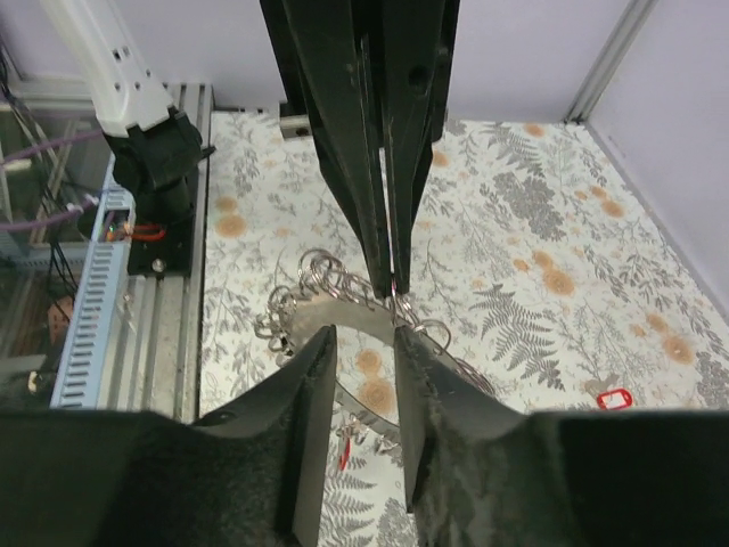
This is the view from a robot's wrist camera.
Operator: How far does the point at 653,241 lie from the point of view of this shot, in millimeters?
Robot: 705 mm
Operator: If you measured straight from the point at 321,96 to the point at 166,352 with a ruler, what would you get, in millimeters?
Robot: 399 mm
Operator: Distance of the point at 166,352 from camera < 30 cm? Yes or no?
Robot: no
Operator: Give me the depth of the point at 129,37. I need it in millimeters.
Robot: 412 mm
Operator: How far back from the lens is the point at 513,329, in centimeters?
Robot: 55.8 cm
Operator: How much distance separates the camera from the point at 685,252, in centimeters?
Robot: 70.6 cm
